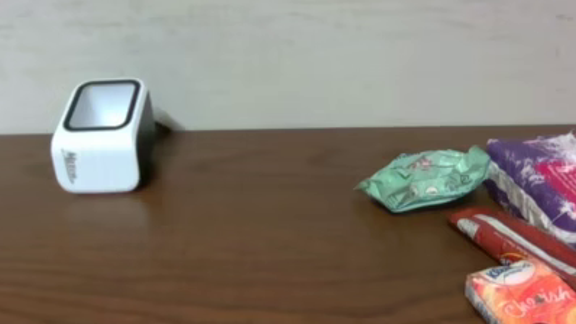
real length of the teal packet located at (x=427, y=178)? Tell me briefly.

Maybe 10.8 cm.

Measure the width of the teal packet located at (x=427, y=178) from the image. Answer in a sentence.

I'd say 4.8 cm.

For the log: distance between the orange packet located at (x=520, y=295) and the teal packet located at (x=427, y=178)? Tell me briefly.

approx 15.0 cm

